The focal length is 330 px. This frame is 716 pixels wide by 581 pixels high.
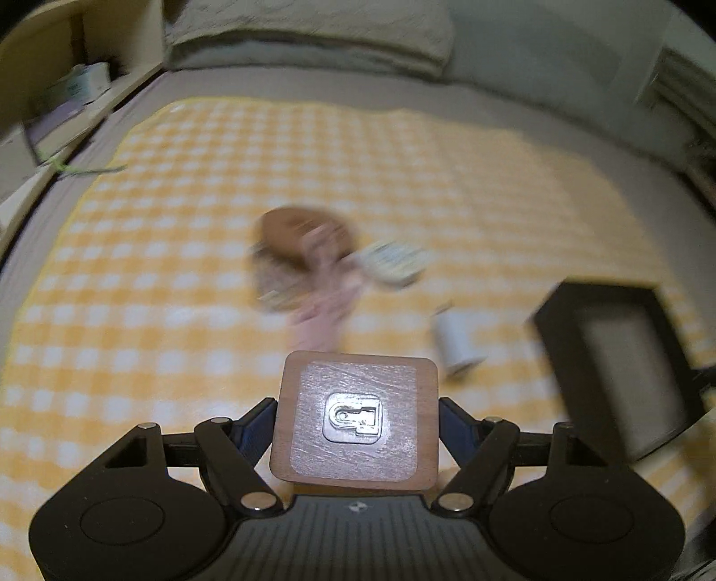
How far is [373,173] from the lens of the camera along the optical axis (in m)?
0.417

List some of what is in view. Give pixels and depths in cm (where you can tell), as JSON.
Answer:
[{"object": "metal hanger plate", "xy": [355, 420]}, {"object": "white charger", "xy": [456, 342], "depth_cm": 25.0}, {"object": "black open box", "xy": [622, 352], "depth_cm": 29.8}, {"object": "yellow checked cloth", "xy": [178, 201], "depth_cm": 31.7}, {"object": "white round case", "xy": [394, 262], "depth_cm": 31.4}]

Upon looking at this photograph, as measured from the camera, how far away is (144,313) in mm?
237

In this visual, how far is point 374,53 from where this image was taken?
2.060 ft

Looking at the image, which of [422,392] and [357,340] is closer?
[422,392]

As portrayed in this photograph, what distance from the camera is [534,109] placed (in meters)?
0.777

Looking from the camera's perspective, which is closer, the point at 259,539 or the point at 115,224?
the point at 259,539

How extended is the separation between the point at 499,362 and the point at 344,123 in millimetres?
446

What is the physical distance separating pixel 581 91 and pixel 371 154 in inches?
38.88

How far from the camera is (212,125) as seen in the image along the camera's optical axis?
41.4 cm

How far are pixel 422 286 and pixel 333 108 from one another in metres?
0.407

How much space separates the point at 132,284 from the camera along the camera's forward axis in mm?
248

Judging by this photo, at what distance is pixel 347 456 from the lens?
11.7 centimetres

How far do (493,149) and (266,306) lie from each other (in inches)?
20.52

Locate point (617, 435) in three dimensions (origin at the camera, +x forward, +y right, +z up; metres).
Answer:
(0.179, 0.190, -0.080)

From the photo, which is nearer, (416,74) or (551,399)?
(551,399)

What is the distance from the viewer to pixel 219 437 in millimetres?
89

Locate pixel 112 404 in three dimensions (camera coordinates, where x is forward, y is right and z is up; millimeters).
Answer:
(191, -179, -57)
